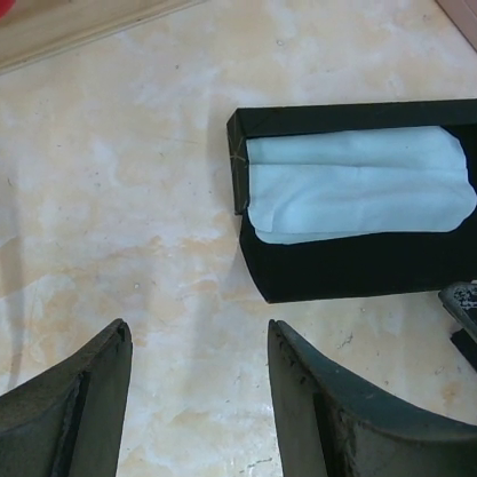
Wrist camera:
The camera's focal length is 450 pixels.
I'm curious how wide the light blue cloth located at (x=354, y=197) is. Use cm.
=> 5.9 cm
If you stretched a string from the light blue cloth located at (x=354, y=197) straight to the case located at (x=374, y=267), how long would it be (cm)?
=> 4.1 cm
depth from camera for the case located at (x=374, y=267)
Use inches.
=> 9.8 in
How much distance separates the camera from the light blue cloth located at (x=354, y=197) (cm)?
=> 24.6 cm
